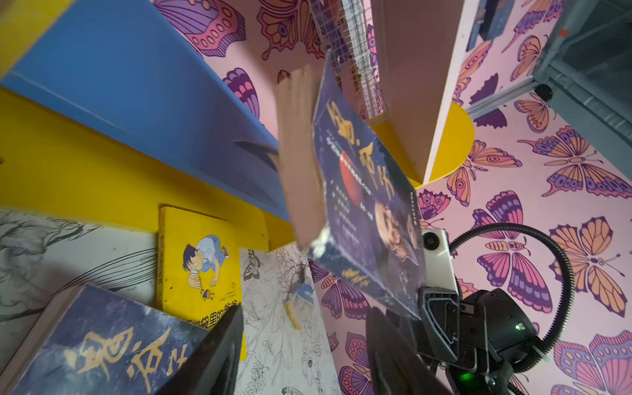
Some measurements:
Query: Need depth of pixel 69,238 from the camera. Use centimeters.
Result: 22
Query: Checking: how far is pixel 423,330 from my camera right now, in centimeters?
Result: 24
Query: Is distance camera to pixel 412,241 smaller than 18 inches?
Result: yep
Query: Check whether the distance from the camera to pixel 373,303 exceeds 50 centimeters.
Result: yep
